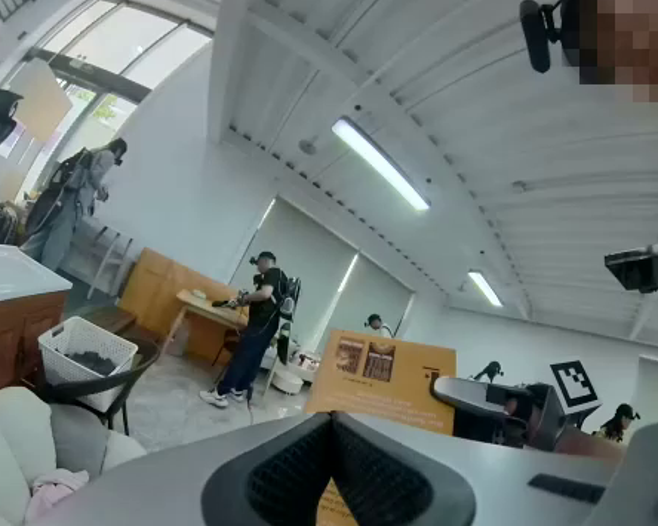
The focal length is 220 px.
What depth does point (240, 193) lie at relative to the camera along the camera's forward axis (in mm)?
3262

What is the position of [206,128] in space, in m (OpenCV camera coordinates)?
(-1.808, -2.095, 2.984)

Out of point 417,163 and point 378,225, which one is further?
point 378,225

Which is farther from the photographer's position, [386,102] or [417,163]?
[417,163]

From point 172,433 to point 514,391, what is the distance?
1904 mm

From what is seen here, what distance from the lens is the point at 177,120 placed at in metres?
2.76

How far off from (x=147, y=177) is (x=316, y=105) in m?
2.38

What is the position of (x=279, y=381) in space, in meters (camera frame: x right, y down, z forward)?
(-0.714, 1.659, 2.822)

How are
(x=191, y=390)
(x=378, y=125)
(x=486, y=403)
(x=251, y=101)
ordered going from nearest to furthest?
1. (x=486, y=403)
2. (x=191, y=390)
3. (x=378, y=125)
4. (x=251, y=101)

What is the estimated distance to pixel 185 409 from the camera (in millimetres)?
1436

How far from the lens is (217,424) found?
4.788 ft

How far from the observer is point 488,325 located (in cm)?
411.1

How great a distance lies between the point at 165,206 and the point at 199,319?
161.8 centimetres

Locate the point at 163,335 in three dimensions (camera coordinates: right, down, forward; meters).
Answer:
(-2.239, 0.901, 2.498)

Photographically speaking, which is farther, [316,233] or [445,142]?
[316,233]

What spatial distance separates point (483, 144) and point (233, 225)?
3.20 meters

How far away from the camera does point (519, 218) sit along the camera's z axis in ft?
7.17

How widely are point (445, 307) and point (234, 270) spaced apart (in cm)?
481.7

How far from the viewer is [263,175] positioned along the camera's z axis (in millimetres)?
3431

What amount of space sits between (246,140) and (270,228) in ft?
4.75

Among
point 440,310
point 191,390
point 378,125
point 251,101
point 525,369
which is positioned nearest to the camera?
point 191,390

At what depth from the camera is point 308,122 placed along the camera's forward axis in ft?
8.19

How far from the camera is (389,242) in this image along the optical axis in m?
4.50
